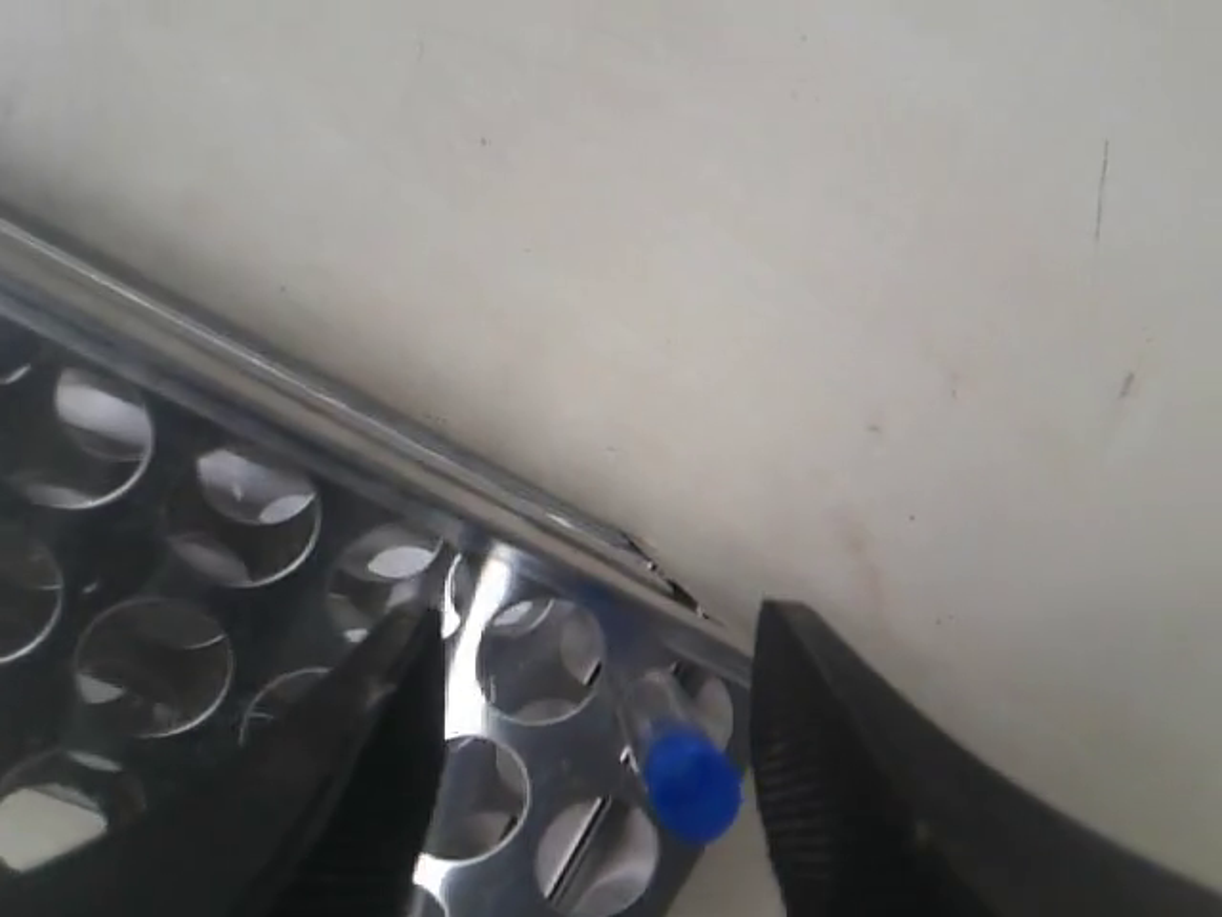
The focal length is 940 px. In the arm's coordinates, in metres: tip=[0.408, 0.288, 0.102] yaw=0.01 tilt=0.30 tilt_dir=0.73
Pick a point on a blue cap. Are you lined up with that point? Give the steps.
Blue cap: pixel (694, 784)
Where the gripper would land: (553, 580)
Error right in the picture ~ 0.013 m
Error up in the picture ~ -0.016 m
Picture right, in the arm's axes = (cos(yaw), sin(yaw)) = (cos(0.01), sin(0.01)) = (1.000, 0.010)
Picture up, in the arm's axes = (-sin(yaw), cos(yaw)) = (-0.010, 1.000)
Move = error right * picture right + error up * picture up = 0.013 * (1.000, 0.010) + (-0.016) * (-0.010, 1.000) = (0.013, -0.016) m
New position = tip + move = (0.408, 0.288) + (0.013, -0.016) = (0.421, 0.272) m
Length of the move = sqrt(0.013**2 + (-0.016)**2) = 0.021 m
Lined up (within 0.02 m)? 0.021 >= 0.02, so no
